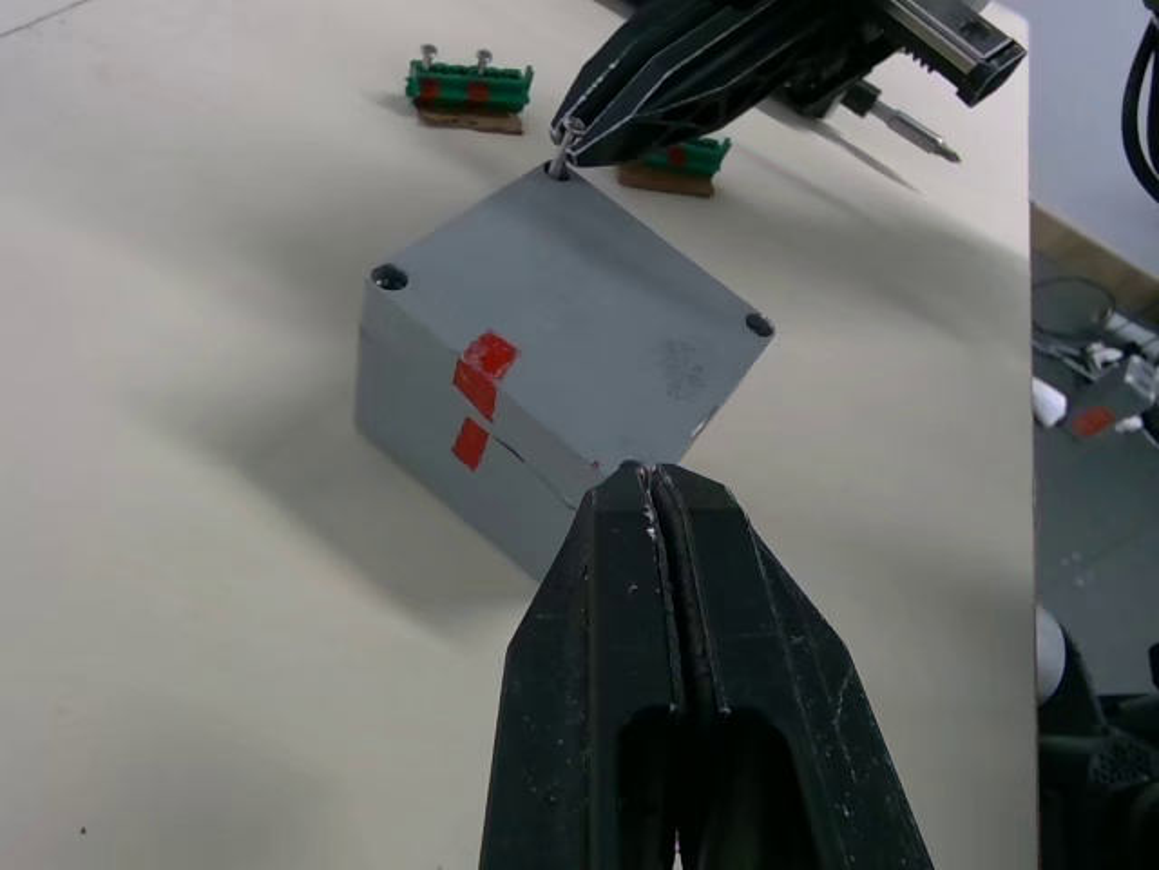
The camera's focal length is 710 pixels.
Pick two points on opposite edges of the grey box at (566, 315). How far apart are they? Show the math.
Physical size ≈ 8.7 cm
Opposite edges: (426, 484), (643, 224)
Apparent size = sqrt((643 - 426)^2 + (484 - 224)^2) = 339 px
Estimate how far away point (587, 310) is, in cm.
16.6
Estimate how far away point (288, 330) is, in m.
0.193
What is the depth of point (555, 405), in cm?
14.9
